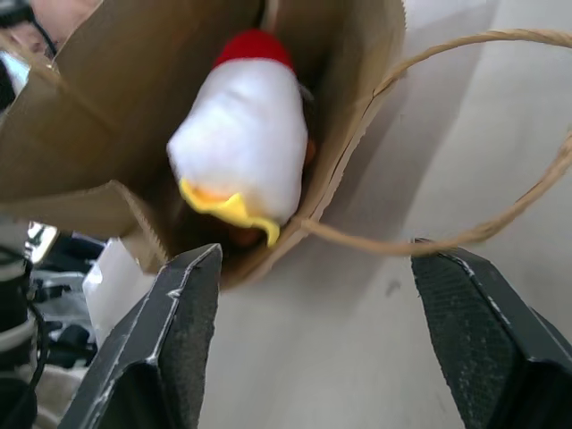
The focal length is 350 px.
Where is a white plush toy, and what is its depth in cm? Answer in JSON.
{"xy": [237, 151], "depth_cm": 16.3}
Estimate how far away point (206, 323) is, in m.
0.082
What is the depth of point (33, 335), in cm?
30.7
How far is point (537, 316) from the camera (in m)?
0.063
